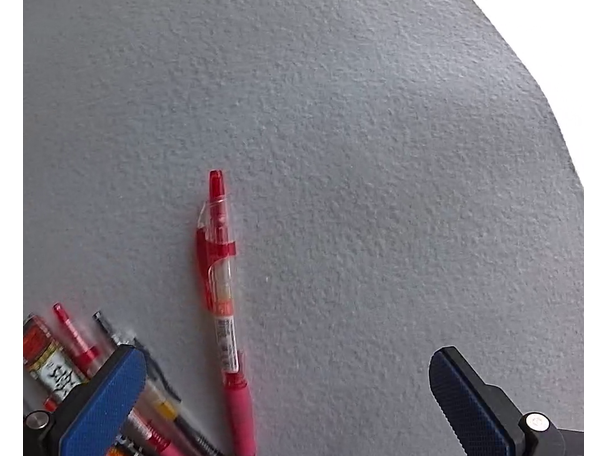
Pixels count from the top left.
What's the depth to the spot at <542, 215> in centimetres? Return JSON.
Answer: {"estimate_cm": 14}
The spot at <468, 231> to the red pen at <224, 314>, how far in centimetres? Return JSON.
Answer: {"estimate_cm": 11}
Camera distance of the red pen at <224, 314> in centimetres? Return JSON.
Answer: {"estimate_cm": 13}
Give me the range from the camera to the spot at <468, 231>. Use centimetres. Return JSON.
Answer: {"estimate_cm": 14}
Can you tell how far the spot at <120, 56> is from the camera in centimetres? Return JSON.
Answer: {"estimate_cm": 14}
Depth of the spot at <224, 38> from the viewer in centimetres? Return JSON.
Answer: {"estimate_cm": 14}
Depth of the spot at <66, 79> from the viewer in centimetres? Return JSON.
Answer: {"estimate_cm": 14}
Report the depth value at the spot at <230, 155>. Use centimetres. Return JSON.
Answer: {"estimate_cm": 14}
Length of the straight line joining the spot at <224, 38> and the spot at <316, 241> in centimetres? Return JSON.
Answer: {"estimate_cm": 10}
